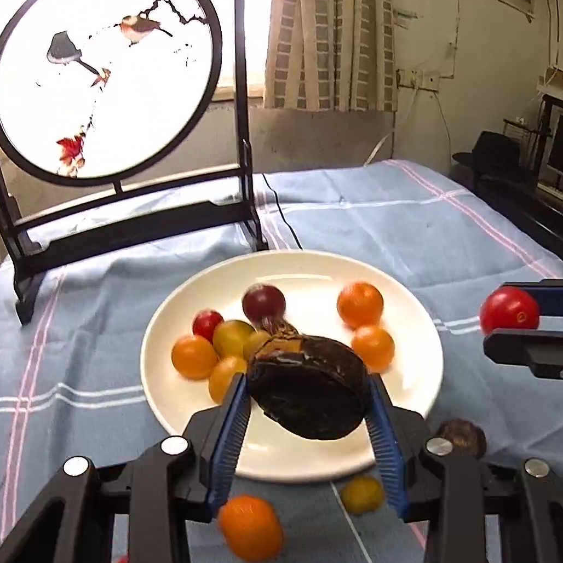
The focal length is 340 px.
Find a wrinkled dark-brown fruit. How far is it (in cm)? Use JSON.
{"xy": [309, 383], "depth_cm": 9.6}
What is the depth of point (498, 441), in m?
0.219
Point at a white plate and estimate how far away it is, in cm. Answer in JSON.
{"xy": [311, 279], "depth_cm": 37.0}
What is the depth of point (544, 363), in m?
0.105
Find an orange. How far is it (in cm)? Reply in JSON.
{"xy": [251, 528], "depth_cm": 15.4}
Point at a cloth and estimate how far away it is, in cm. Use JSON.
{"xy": [330, 36], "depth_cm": 73.9}
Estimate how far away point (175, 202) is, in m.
0.553
